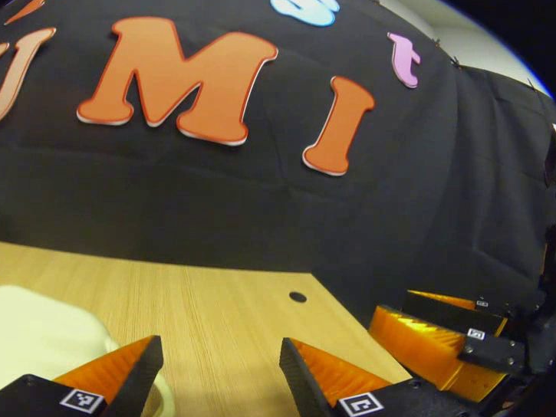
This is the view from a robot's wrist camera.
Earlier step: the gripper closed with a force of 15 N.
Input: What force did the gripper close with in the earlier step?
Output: 15 N
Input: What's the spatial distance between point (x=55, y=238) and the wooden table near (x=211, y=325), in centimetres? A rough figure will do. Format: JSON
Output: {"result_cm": 49}
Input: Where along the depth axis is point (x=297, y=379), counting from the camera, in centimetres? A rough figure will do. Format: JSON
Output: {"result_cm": 10}
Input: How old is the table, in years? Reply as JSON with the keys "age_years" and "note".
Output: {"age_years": null, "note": "The table's age can't be told from the photo."}
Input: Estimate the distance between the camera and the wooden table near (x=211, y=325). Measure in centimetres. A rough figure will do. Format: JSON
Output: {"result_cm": 48}
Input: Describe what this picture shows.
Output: A robot's orange and black gripper fingers reach over a light wooden table with a pale cream object on the left, in front of a black cloth backdrop decorated with large orange letters.
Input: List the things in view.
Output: wooden table, pale cream object, orange and black grippers, black backdrop, colourful cut-out letters
